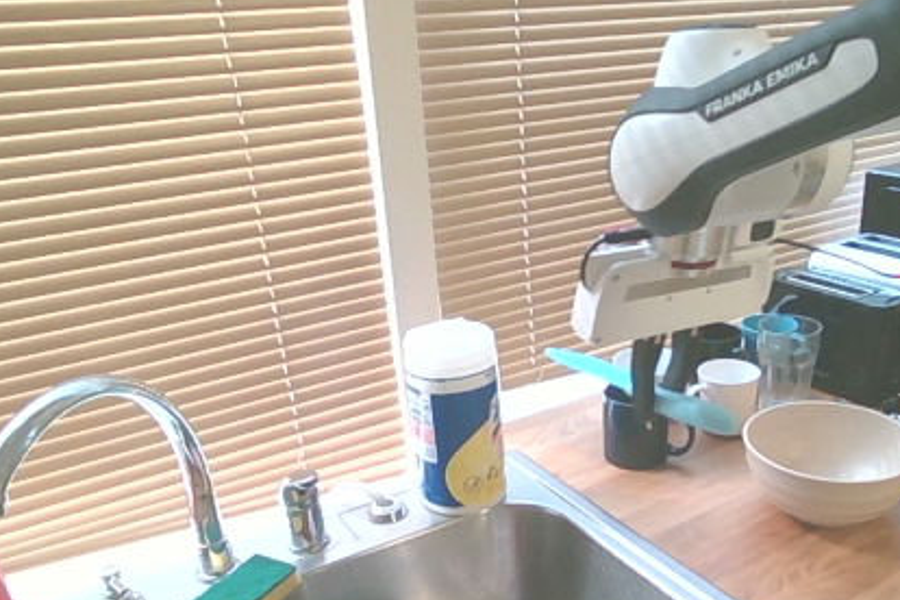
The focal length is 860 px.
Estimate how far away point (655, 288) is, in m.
0.76
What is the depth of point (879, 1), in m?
0.45
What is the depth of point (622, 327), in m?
0.76
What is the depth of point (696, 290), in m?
0.78
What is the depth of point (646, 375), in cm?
83.1
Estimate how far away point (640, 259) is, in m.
0.73
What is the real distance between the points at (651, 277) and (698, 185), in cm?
18.9
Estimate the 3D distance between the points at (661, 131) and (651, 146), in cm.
1.2
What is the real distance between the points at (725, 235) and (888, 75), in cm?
28.8
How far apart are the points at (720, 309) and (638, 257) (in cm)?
12.0
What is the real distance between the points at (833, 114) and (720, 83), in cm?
8.6
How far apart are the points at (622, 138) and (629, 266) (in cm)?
14.5
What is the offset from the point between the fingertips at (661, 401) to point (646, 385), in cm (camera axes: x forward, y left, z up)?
-1.2, 1.7, 1.5
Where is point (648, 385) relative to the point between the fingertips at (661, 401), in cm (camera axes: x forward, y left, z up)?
-1.6, 1.6, 1.5
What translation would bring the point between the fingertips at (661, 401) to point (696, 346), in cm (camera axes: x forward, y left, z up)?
-3.0, -2.7, 5.2
